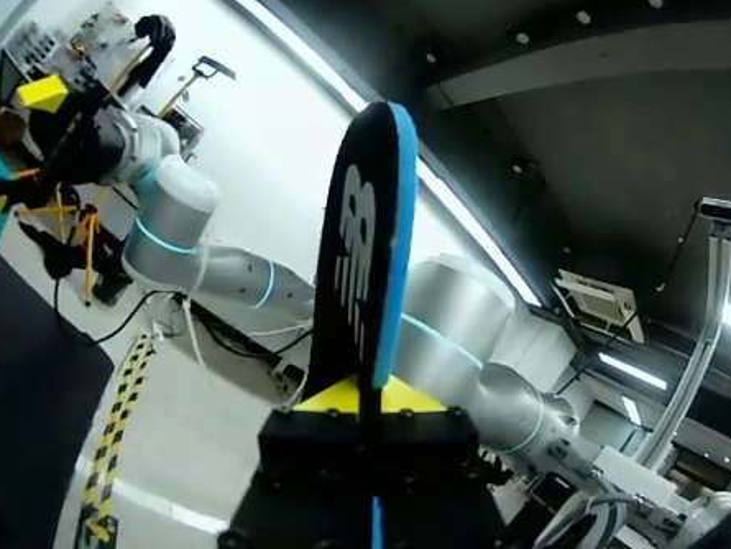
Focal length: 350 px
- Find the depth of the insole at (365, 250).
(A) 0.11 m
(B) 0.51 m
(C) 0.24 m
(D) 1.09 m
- A
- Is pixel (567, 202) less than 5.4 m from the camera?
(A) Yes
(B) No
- A
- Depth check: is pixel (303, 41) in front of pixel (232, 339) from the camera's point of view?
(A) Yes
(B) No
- A
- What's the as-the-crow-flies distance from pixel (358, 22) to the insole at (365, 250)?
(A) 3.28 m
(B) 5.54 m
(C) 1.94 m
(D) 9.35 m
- A
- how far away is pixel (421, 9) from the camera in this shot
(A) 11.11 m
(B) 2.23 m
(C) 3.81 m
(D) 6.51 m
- B
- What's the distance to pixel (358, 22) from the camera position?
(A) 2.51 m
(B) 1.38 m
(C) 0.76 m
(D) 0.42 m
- A
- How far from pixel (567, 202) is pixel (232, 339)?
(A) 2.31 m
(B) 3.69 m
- B
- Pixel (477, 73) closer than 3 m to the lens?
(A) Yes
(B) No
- A
